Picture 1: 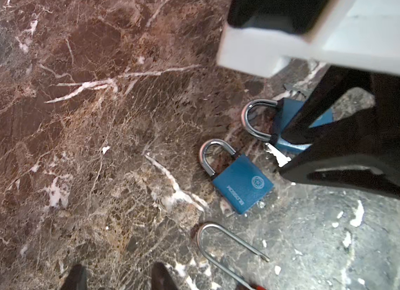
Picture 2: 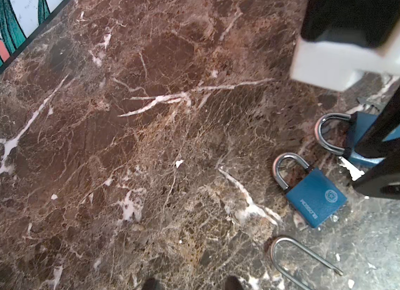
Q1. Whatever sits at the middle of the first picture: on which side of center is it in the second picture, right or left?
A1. Right.

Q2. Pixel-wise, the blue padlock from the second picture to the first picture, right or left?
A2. Left.

